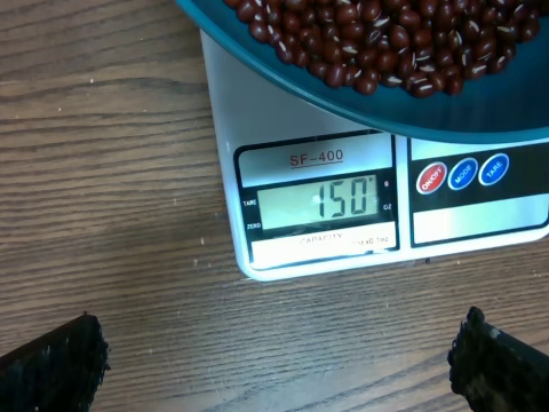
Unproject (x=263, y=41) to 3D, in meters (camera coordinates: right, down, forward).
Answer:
(-0.003, -0.054, 0.121)

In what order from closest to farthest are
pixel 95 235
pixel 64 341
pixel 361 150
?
pixel 64 341 → pixel 361 150 → pixel 95 235

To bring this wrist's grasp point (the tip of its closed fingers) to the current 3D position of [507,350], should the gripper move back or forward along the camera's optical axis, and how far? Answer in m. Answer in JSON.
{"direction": "back", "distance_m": 0.019}

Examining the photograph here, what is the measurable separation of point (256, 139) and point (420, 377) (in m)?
0.152

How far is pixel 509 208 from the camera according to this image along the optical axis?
16.7 cm

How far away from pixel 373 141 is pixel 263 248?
0.066 meters

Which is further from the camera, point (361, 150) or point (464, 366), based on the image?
point (361, 150)

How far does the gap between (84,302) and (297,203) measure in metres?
0.115

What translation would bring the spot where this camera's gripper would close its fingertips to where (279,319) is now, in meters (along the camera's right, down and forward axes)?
(0.000, 0.023, 0.092)

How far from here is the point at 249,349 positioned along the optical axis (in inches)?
7.44

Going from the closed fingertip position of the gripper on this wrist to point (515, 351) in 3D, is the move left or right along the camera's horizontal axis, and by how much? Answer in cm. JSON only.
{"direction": "right", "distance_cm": 4.7}

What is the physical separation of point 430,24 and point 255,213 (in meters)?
0.097

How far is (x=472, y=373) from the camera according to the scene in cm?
9.0

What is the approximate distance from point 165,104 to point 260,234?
0.073 metres

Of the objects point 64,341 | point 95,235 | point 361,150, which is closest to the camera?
point 64,341

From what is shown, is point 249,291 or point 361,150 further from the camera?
point 249,291

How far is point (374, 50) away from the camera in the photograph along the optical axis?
12.4cm

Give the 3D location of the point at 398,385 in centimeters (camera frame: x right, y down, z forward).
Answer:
(6.6, 9.6, 19.5)

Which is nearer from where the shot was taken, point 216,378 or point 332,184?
point 332,184

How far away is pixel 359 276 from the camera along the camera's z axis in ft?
0.609

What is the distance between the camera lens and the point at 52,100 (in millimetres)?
169

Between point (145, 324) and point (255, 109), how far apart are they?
11.7 cm

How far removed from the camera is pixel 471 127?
81 mm

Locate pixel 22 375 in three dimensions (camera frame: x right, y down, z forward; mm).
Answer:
(-46, 31, 69)

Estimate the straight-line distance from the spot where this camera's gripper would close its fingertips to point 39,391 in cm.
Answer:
5.3

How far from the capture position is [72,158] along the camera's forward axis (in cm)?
17.2

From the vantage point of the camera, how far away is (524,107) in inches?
3.80
